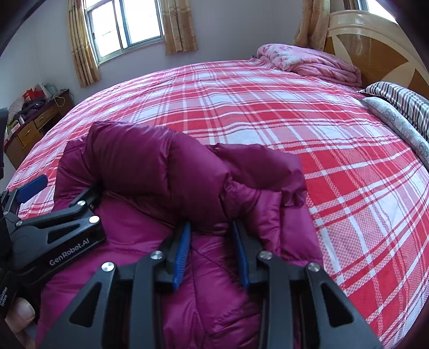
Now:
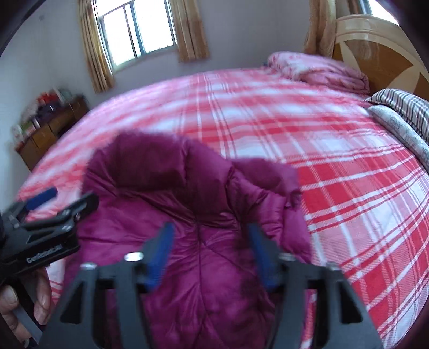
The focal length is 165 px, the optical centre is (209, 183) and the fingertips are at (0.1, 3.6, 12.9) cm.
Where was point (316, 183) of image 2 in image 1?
[319, 171]
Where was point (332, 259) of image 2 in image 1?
[344, 257]
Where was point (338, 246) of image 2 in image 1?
[349, 243]
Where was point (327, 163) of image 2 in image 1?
[328, 149]
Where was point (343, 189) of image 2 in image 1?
[347, 178]
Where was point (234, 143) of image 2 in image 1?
[224, 128]
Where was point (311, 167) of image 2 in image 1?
[311, 153]
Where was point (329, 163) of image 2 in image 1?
[330, 150]
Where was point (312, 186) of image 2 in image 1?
[315, 175]
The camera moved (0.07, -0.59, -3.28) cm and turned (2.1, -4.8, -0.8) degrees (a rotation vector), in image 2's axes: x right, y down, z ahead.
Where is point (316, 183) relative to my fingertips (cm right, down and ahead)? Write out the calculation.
In image 1: (319, 171)
Lens distortion: noticeable, but triangulation still works here
Corrected for the turn = (319, 171) rotated by (-2.1, 4.8, 0.8) degrees = (340, 178)
Shift in x = 340 − 316 = 24 px
Pixels from centre = 340 − 209 = 131 px
Depth = (focal length × move right − pixels from centre × move ahead) / shift = (165 × 0.07 − 131 × (-3.28)) / 24 = (11.55 − (-429.68)) / 24 = 441.23 / 24 = 18.4 cm
Right of the camera ≈ 14.1 cm
Down from the camera ≈ 0.0 cm
From the fingertips = (right, down, depth) − fingertips = (14.1, 0.0, 18.4) − (0.1, 3.6, 12.9) = (14.0, -3.6, 5.5) cm
Between the fingers? no
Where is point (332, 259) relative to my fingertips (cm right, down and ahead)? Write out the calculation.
In image 1: (344, 257)
Lens distortion: too large to triangulate
Depth ≈ 11.3 cm
Right of the camera ≈ 11.9 cm
Down from the camera ≈ 7.3 cm
From the fingertips = (right, down, depth) − fingertips = (11.9, 7.3, 11.3) − (0.1, 3.6, 12.9) = (11.8, 3.7, -1.6) cm
Between the fingers? no
